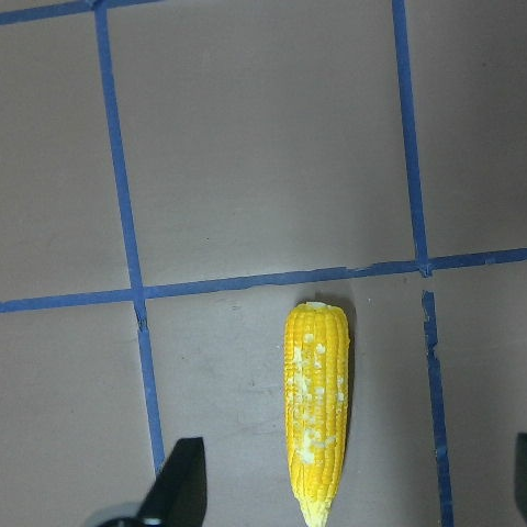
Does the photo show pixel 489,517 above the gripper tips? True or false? false
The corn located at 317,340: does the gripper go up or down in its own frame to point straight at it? down
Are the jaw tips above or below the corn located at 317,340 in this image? below
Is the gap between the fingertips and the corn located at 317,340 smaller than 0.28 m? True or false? true
